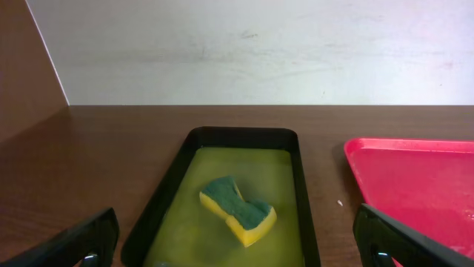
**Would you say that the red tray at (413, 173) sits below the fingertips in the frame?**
no

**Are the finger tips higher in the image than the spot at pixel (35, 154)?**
no

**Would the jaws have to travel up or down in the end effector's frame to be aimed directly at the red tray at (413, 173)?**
down

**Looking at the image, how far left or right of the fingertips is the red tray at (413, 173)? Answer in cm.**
right: 27.2

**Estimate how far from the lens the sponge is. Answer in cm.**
27.6

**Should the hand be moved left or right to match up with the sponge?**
right

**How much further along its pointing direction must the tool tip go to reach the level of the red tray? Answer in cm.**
23.4

